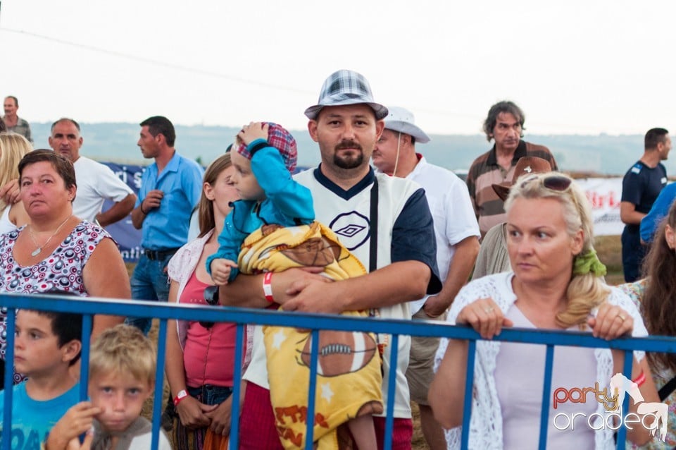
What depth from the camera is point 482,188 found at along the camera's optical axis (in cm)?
579

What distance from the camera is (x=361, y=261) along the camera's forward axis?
2900 millimetres

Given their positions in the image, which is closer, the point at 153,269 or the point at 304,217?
the point at 304,217

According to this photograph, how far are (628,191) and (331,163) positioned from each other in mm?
5952

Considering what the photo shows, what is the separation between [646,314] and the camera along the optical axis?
301 cm

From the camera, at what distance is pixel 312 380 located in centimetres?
242

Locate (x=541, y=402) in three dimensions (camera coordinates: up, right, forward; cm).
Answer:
(-55, 63, 245)

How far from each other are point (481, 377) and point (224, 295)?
94cm

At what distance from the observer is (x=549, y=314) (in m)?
2.54

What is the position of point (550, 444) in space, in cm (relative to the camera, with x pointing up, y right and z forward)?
(-68, 66, 246)

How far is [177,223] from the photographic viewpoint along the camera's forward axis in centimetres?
675

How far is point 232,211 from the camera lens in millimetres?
2904

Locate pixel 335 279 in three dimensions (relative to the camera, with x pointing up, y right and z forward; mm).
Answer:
(-186, -8, 2703)

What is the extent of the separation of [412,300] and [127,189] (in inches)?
176

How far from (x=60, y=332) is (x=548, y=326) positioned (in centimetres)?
174

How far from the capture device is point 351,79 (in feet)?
9.98

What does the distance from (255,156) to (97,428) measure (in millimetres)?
1040

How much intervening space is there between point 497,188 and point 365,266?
1915 millimetres

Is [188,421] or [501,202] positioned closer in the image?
[188,421]

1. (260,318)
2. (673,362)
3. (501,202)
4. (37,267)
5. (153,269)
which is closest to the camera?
(260,318)

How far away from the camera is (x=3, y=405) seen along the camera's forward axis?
2.49 m

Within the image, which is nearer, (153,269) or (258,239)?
(258,239)

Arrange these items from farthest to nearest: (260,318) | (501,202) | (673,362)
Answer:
1. (501,202)
2. (673,362)
3. (260,318)
